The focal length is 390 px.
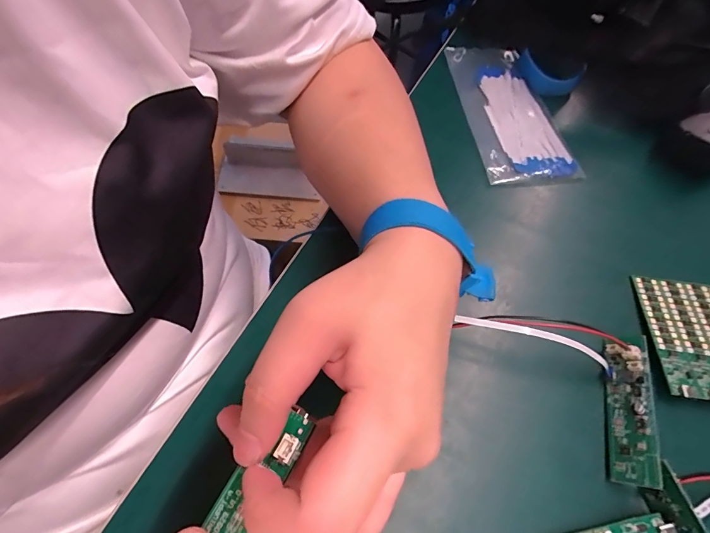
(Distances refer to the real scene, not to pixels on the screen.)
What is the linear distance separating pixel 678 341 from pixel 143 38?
1.083 feet

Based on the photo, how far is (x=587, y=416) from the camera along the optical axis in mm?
223

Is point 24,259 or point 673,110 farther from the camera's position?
point 673,110

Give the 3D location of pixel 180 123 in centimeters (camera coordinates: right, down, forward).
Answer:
(-8.4, -6.8, 18.5)

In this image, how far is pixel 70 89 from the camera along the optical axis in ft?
0.471

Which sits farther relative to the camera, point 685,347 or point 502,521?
point 685,347

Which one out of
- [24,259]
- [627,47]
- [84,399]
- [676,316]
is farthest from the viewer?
[627,47]

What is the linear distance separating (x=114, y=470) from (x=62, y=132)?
23.2 centimetres

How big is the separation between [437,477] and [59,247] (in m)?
0.208

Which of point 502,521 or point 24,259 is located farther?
point 502,521

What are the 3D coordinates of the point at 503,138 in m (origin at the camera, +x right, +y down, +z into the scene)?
(0.124, -0.107, 0.323)

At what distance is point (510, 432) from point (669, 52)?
30.0 cm

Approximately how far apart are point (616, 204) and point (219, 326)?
0.328 meters

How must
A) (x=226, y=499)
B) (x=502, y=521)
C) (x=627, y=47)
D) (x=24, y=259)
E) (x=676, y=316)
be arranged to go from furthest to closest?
(x=627, y=47) → (x=676, y=316) → (x=502, y=521) → (x=24, y=259) → (x=226, y=499)

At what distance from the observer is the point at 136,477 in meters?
0.275

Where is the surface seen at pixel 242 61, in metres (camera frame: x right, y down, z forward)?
(-0.065, -0.118, 0.223)

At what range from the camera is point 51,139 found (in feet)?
0.478

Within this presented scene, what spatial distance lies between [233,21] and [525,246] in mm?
237

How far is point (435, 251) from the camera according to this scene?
0.555ft

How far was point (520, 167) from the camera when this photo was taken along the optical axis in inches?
12.07

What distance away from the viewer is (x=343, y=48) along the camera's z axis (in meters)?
0.255

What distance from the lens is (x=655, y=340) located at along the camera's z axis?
9.36 inches

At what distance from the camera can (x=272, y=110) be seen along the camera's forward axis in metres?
0.260
